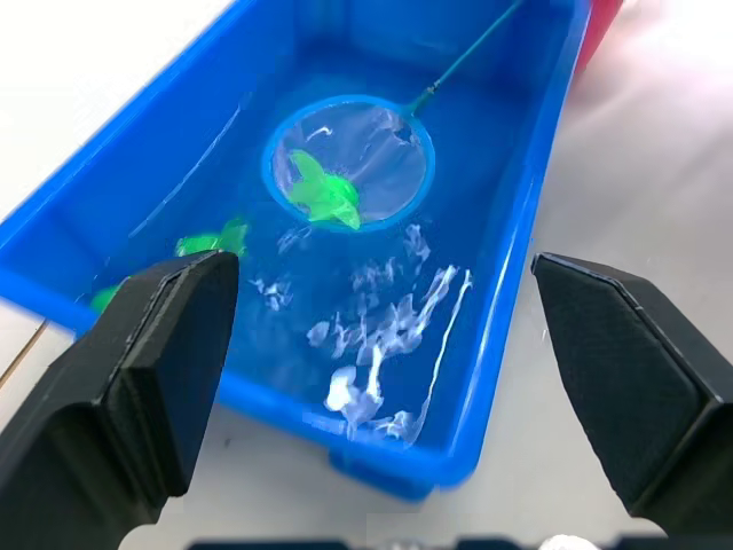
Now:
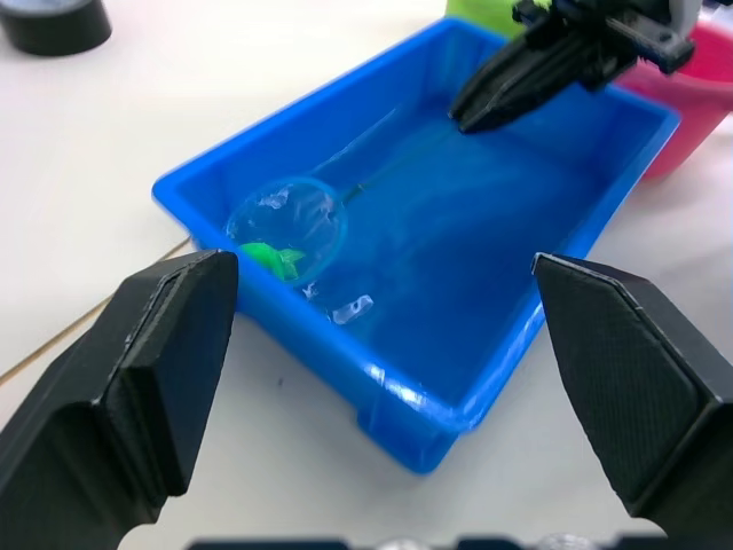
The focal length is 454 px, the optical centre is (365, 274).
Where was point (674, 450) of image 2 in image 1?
on the gripper
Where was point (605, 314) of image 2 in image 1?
on the gripper
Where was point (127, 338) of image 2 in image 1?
on the gripper
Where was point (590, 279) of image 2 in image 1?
on the gripper
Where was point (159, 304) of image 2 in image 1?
on the gripper
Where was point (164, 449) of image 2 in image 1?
on the gripper
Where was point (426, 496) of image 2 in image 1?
out of view
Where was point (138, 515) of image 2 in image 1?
on the gripper
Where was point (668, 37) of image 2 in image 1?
out of view
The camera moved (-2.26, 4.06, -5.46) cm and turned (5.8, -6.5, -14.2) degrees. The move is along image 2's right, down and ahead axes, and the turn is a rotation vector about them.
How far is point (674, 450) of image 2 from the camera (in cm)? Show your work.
Same point in image 1: it moves with the camera, so can't triangulate
Depth ≈ 6.0 cm
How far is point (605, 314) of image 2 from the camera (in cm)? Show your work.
Same point in image 1: it moves with the camera, so can't triangulate
Depth ≈ 7.5 cm
